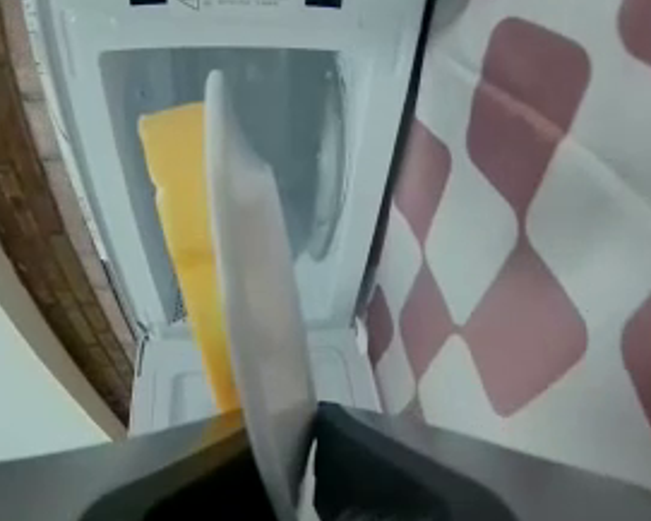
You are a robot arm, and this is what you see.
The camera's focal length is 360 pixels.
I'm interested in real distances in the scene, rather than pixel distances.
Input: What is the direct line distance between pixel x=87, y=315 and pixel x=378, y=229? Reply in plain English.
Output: It comes to 35.0 inches.
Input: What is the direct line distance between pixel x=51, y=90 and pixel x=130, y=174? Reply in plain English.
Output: It comes to 3.3 inches.
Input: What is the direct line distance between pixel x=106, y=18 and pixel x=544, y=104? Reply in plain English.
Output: It comes to 9.5 inches.
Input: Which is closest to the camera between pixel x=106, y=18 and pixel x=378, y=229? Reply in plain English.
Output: Pixel x=106, y=18, it seems.
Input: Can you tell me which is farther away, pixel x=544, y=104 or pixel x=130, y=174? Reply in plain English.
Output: Farther: pixel x=130, y=174
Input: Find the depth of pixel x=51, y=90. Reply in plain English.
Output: Approximately 7.6 inches.
